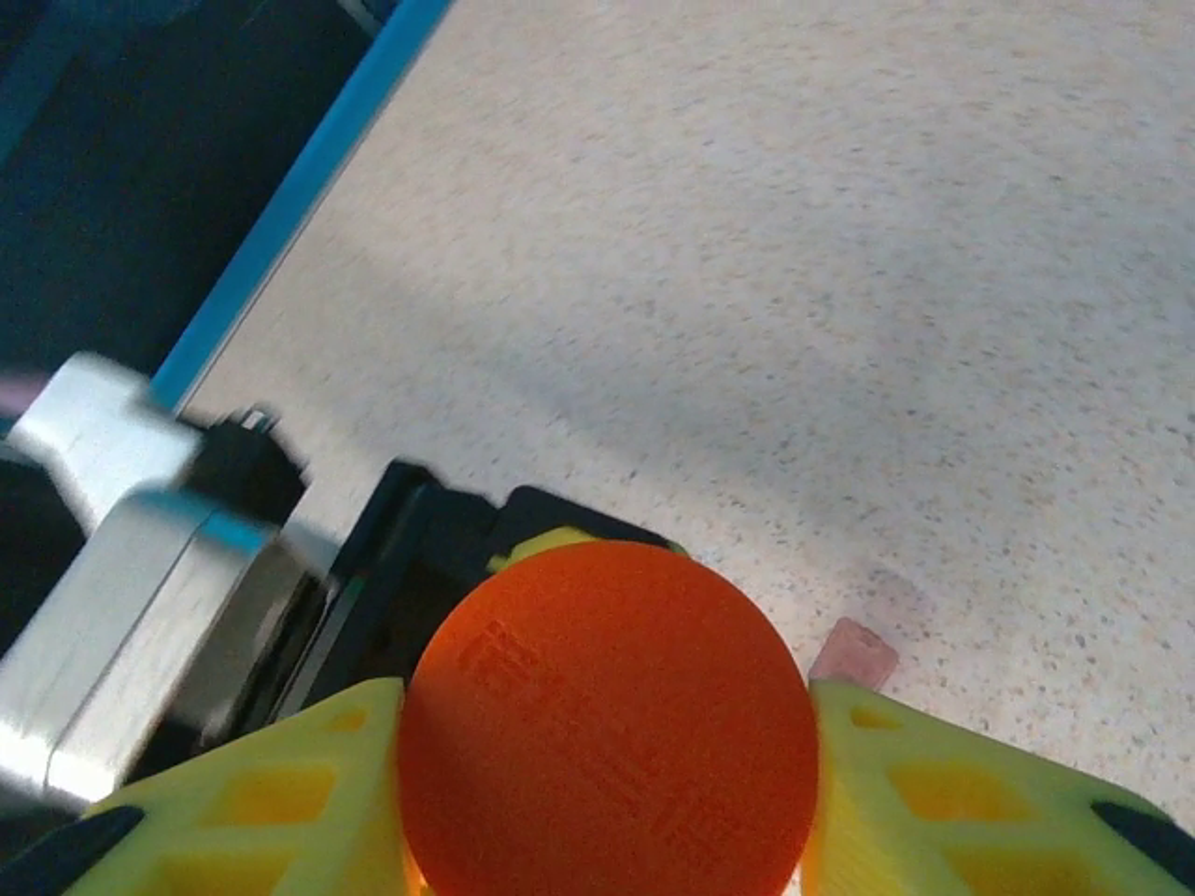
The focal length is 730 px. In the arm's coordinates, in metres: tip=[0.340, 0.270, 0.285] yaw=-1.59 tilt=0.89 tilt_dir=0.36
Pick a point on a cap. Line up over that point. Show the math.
Cap: at (607, 738)
Spot straight below the gripper: (611, 726)
Error right in the image ~ 0.008 m
Error up in the image ~ -0.002 m
Image right, in the arm's axes = (cos(yaw), sin(yaw)) = (cos(-1.59), sin(-1.59)) = (-0.019, -1.000)
Image up, in the arm's axes = (-sin(yaw), cos(yaw)) = (1.000, -0.019)
Move = error right * image right + error up * image up = 0.008 * (-0.019, -1.000) + (-0.002) * (1.000, -0.019) = (-0.002, -0.008) m
Target = tip + move = (0.340, 0.270) + (-0.002, -0.008) = (0.338, 0.262) m
Distance to move = sqrt((-0.002)**2 + (-0.008)**2) = 0.008 m
Already lined up (within 0.02 m)? 0.008 < 0.02, so yes
